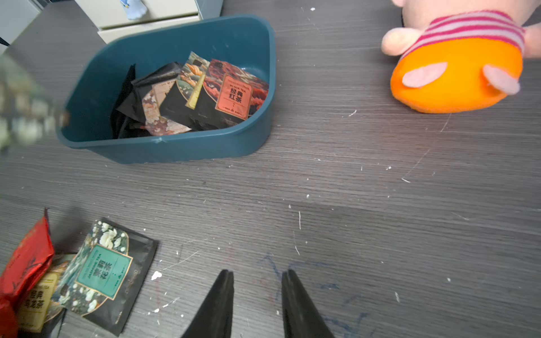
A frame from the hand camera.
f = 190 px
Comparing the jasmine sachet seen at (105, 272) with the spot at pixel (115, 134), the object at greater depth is the spot at pixel (115, 134).
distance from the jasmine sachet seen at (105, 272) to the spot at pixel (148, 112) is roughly 16.5 centimetres
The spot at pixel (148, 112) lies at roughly 21.4 centimetres from the camera.
